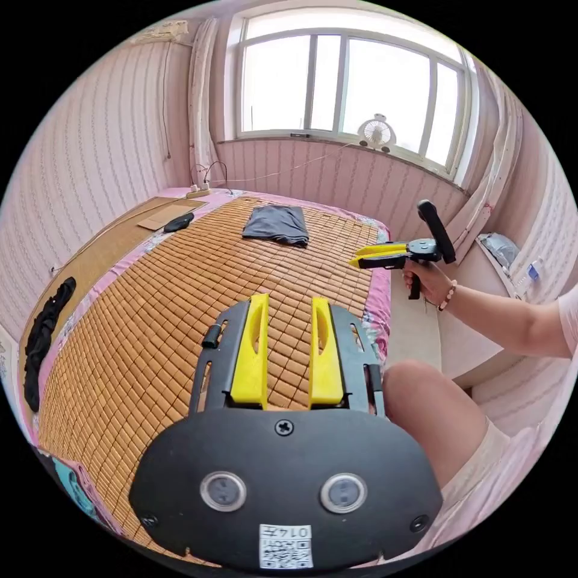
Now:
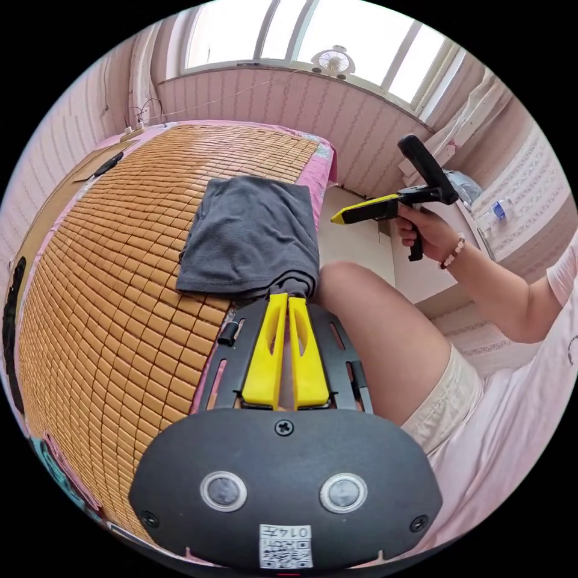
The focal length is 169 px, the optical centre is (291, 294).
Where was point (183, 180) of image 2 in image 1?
[267, 271]
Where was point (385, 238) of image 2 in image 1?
[429, 309]
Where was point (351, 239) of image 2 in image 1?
[399, 313]
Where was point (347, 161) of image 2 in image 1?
[392, 233]
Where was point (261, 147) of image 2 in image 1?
[330, 237]
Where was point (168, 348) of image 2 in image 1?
hidden
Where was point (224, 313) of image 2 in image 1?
hidden
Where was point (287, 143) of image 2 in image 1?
[351, 232]
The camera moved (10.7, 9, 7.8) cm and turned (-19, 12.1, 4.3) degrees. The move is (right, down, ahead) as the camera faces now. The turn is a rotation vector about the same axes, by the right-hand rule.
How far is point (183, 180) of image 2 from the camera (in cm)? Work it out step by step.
Same point in image 1: (267, 271)
Lens distortion: too large to triangulate
Estimated depth: about 32.0 cm
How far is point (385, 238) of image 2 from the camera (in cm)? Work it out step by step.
Same point in image 1: (429, 309)
Lens distortion: too large to triangulate
Estimated depth: about 119.8 cm
